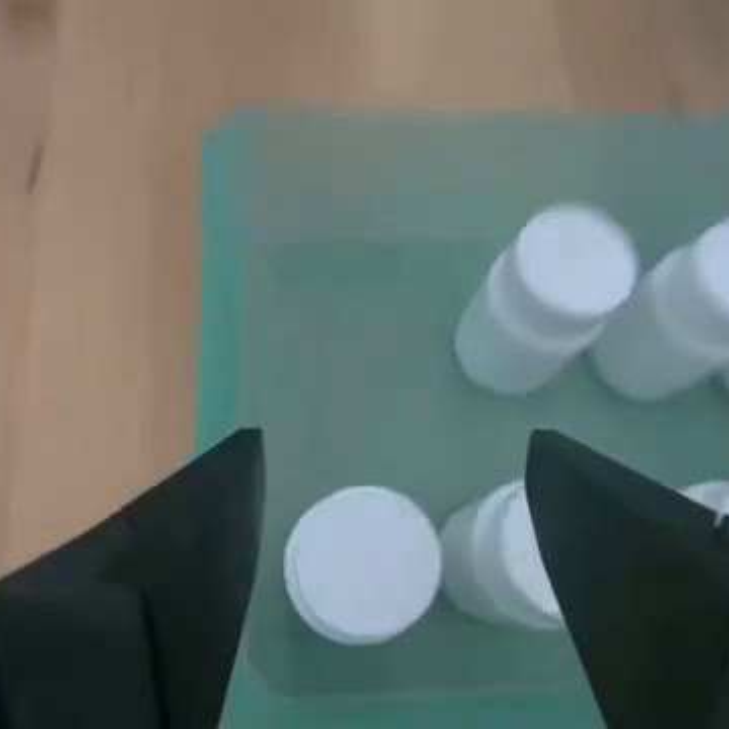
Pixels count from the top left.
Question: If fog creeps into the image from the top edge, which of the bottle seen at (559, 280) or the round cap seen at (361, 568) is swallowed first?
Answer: the bottle

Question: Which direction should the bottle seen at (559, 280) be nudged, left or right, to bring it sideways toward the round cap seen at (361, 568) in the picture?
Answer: left

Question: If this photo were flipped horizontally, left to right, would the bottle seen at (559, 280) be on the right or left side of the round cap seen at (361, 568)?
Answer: left

